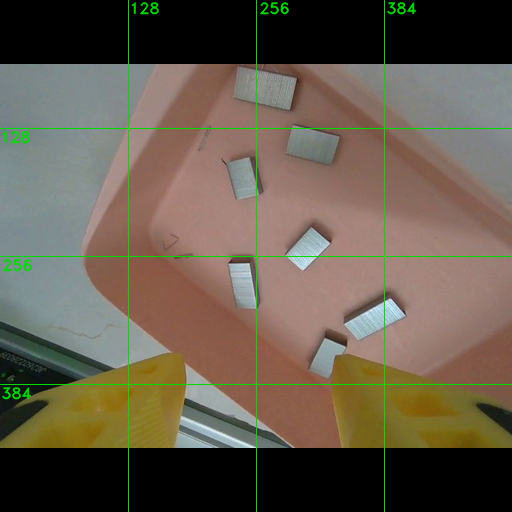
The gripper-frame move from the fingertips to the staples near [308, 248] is 2.4 cm to the right, 0.8 cm up and 6.6 cm forward.
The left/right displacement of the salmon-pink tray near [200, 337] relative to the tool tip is 3.0 cm to the left.
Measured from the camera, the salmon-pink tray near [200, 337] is 16.3 cm away.
